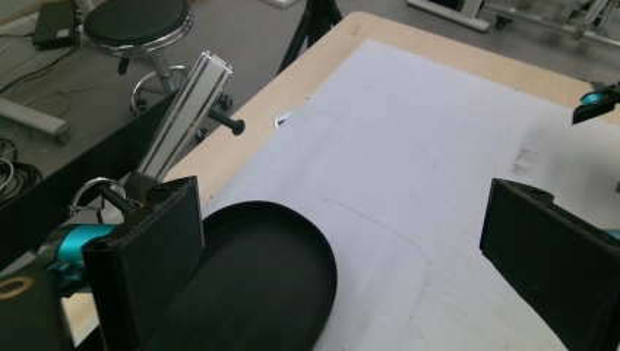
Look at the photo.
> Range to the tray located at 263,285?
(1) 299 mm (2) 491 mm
1
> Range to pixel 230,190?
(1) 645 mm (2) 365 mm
2
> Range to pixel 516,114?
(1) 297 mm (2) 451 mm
2
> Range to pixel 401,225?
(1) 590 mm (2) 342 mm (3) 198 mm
2
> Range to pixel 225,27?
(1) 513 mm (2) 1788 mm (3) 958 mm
2
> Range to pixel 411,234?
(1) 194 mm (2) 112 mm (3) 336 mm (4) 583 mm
3
